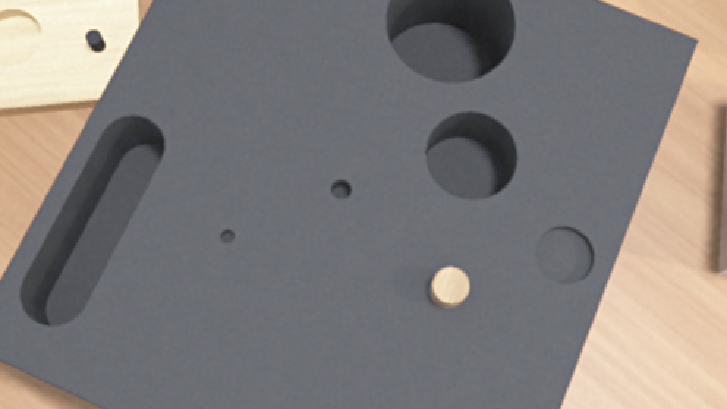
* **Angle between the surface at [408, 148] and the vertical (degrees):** 90
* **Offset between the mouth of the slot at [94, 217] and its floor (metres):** 0.03
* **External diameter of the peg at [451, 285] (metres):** 0.01
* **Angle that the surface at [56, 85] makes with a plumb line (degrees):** 90
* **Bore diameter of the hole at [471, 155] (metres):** 0.03
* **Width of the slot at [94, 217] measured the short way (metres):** 0.02
